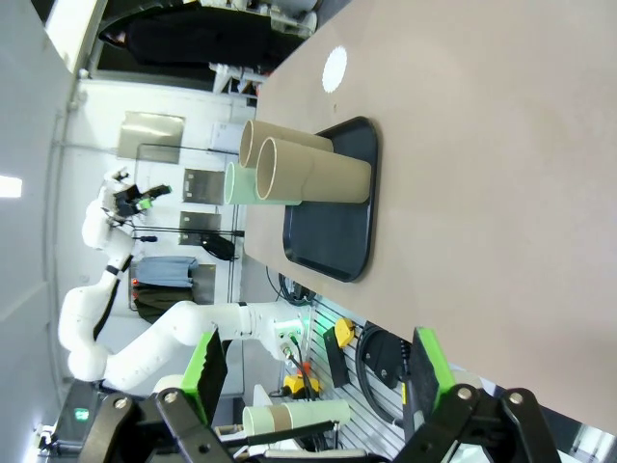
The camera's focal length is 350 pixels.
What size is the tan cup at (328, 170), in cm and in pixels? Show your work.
Real size ≈ 16.8 cm
Edges: (256, 168), (370, 172)
Apparent size = √((370 - 256)² + (172 - 168)²) = 114 px
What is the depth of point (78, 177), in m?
3.62
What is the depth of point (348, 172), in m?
0.49
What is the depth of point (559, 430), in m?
0.32
